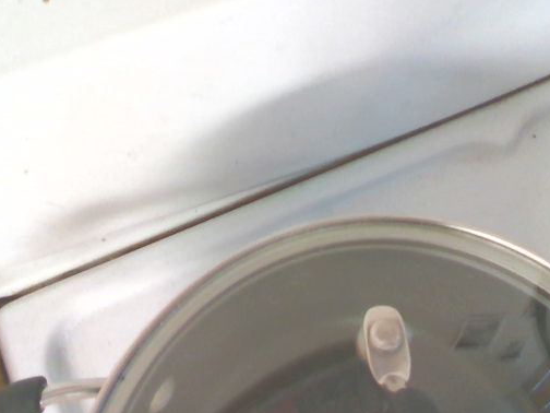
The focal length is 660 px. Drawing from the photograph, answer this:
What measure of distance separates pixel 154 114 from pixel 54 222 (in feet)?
0.196

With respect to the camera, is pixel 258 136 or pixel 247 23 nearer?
pixel 247 23

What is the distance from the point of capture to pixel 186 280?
287 millimetres

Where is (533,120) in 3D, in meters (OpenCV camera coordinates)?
(0.124, -0.041, 0.316)

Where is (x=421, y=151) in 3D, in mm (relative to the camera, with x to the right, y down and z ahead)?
(69, -26, 309)

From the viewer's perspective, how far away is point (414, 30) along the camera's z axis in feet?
0.804

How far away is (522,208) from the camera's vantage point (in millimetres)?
303

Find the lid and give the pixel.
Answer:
(378, 338)

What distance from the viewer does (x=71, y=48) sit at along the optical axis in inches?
7.95

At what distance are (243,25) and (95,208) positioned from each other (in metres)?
0.091

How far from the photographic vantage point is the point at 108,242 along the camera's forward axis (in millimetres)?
279

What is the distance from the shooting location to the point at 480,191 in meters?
0.304

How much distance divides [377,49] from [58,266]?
0.158 m

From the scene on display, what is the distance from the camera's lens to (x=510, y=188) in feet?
1.002

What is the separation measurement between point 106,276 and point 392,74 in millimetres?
146

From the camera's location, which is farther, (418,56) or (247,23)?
(418,56)

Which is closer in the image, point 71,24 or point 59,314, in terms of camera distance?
point 71,24

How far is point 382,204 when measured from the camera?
0.301m
